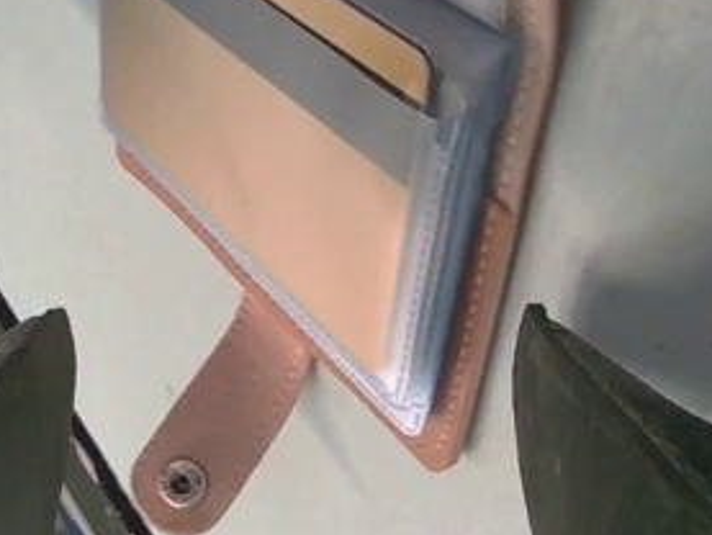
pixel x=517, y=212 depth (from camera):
5.8 in.
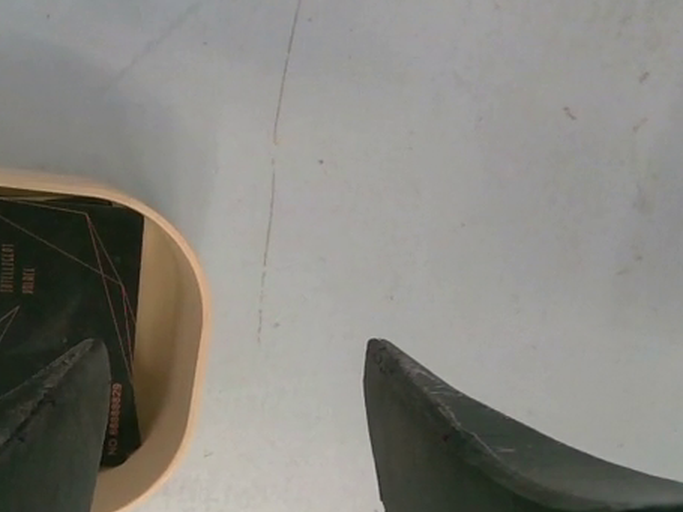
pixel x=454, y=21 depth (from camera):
9.6 in.
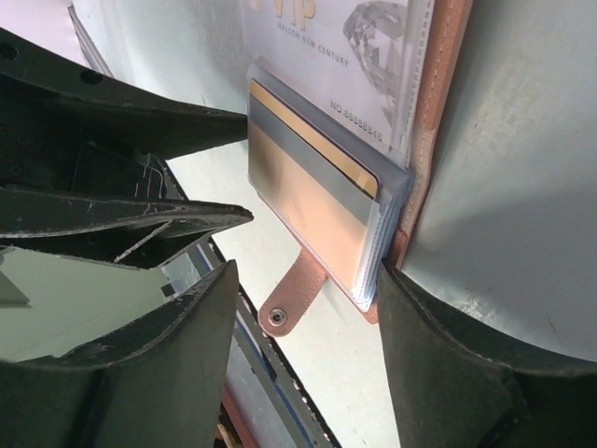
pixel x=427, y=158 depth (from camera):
4.5 in.
